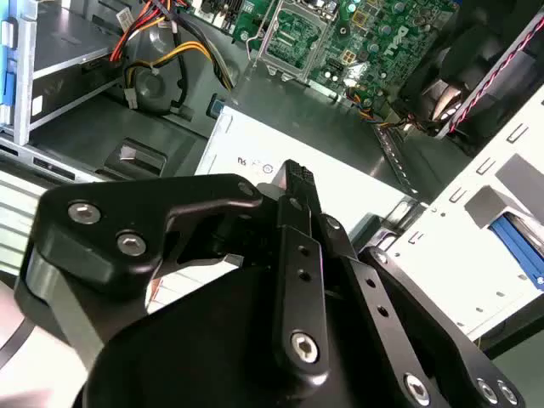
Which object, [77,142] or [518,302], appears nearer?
[77,142]

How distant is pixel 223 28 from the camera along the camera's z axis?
28.8cm

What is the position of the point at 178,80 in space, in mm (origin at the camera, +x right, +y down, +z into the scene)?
(-91, -121, 333)

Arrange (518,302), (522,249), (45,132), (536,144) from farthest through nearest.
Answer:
(518,302) → (536,144) → (522,249) → (45,132)

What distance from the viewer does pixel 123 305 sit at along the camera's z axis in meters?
0.070

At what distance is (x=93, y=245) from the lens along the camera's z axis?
6.6cm

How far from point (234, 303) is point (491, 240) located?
1.501 ft

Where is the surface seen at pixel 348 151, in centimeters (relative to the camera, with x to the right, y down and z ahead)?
(5.4, -3.5, 23.1)

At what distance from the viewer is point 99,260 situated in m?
0.065

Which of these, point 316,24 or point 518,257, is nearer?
point 316,24

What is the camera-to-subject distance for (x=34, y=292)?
0.247 feet

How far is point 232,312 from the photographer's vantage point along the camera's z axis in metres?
0.073

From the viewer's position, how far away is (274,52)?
0.301 meters

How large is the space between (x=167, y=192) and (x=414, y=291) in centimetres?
8.3

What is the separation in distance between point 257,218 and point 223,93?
254 mm

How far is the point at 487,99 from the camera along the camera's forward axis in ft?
0.596

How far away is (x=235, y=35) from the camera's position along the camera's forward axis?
0.297 m

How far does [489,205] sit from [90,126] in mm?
409

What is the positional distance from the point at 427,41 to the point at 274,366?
0.317m

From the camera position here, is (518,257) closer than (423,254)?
Yes

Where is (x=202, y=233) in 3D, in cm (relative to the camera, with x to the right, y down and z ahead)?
(-2.1, 1.0, 10.6)

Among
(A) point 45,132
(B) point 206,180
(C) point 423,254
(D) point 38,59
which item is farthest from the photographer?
(C) point 423,254

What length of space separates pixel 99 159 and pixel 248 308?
0.217m
